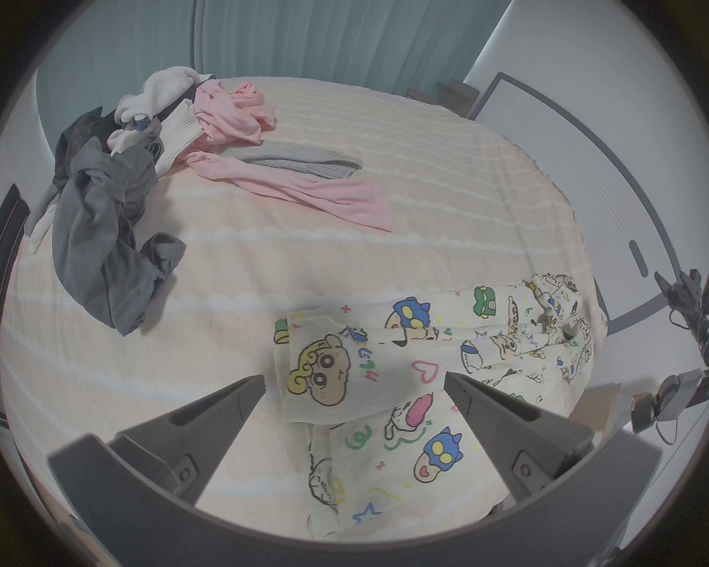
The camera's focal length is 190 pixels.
camera to the spot at pixel (372, 225) distance pls
In cm, please.
around 23.0 cm
What's the length of the vector from the spot at pixel (345, 404) to the spot at pixel (486, 192), in cm?
around 55.0 cm
How far is the spot at pixel (486, 192) from me, looking through this camera, in cm?
around 40.3 cm
As seen in the photo, which lies farther from the camera: the spot at pixel (345, 404) or the spot at pixel (468, 313)?
the spot at pixel (468, 313)
In this picture, how far from the camera is the spot at pixel (324, 334), in cm?
around 13.8 cm
How far off is the spot at pixel (225, 208) from whoever took this picture, in cm?
around 19.4 cm
the depth at the spot at pixel (404, 119), in cm?
around 53.4 cm
How far is the spot at pixel (225, 208) from the spot at pixel (468, 313), in cm?
around 31.5 cm
